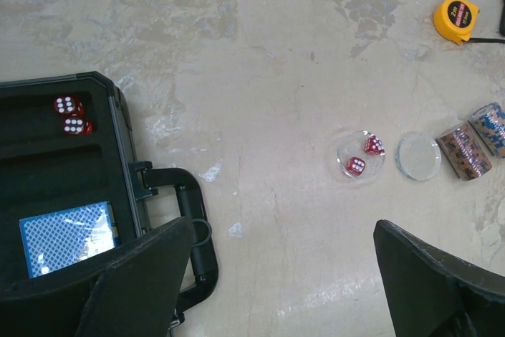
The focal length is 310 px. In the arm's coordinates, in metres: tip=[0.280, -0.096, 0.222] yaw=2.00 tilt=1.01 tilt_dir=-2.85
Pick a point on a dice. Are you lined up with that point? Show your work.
Dice: at (356, 164)
Where the gripper would land if lowered straight down: (250, 223)
Error right in the picture ≈ 0.122 m
Error up in the picture ≈ 0.070 m
Picture right, in the arm's axes = (cos(yaw), sin(yaw)) = (cos(2.00), sin(2.00)) = (-0.416, 0.909)
Picture up, in the arm's axes = (-sin(yaw), cos(yaw)) = (-0.909, -0.416)
Move = error right × picture right + error up × picture up = 0.122 × (-0.416, 0.909) + 0.070 × (-0.909, -0.416) = (-0.114, 0.082) m
New position = tip + move = (0.280, -0.096) + (-0.114, 0.082) = (0.166, -0.014) m
Distance to move = √((-0.114)² + 0.082²) = 0.140 m
Lined up (within 0.02 m)? 0.140 ≥ 0.02, so no
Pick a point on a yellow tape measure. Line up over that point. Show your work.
Yellow tape measure: at (455, 14)
Where the gripper would land if lowered straight down: (250, 223)
Error right in the picture ≈ 0.272 m
Error up in the picture ≈ 0.288 m
Picture right, in the arm's axes = (cos(yaw), sin(yaw)) = (cos(2.00), sin(2.00)) = (-0.416, 0.909)
Picture up, in the arm's axes = (-sin(yaw), cos(yaw)) = (-0.909, -0.416)
Move = error right × picture right + error up × picture up = 0.272 × (-0.416, 0.909) + 0.288 × (-0.909, -0.416) = (-0.375, 0.127) m
New position = tip + move = (0.280, -0.096) + (-0.375, 0.127) = (-0.095, 0.031) m
Distance to move = √((-0.375)² + 0.127²) = 0.396 m
Lined up before moving (within 0.02 m)? 0.396 ≥ 0.02, so no
